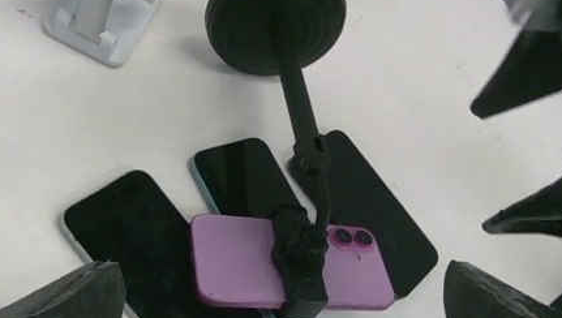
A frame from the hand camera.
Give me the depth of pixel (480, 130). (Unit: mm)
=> 612
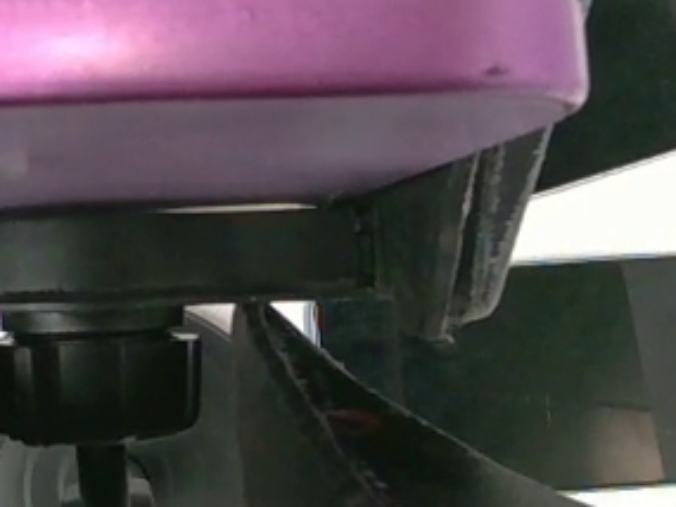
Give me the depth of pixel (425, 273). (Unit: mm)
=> 114
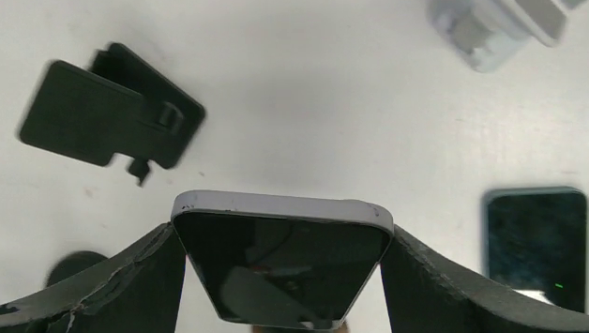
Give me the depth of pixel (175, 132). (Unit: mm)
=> 369
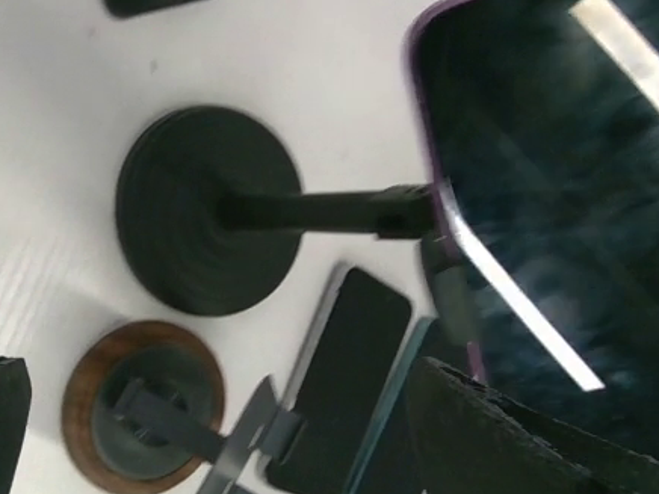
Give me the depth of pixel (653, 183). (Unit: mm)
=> 215
